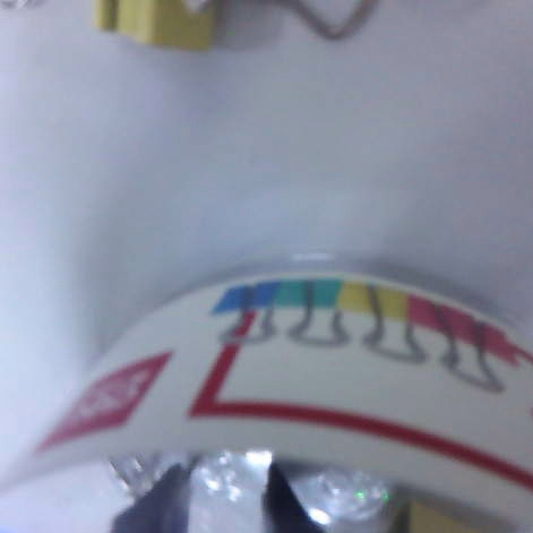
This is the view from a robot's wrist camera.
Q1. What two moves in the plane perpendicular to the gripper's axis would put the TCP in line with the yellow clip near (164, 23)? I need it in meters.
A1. Left by 0.005 m, up by 0.074 m

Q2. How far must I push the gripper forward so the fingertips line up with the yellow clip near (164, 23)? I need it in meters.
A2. Roughly 0.008 m

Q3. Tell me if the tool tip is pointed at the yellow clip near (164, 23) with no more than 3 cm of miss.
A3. No

